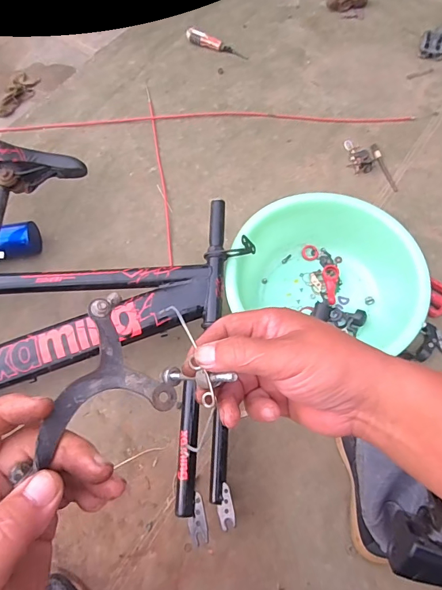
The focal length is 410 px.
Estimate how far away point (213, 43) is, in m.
1.111
